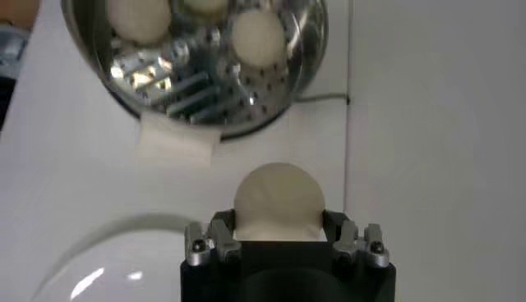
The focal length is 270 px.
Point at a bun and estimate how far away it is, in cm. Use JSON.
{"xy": [278, 199], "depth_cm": 22.6}
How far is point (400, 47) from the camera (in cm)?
44.3
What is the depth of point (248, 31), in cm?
34.8
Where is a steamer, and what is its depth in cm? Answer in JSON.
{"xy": [307, 33], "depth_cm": 36.0}
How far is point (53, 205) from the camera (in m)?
0.419
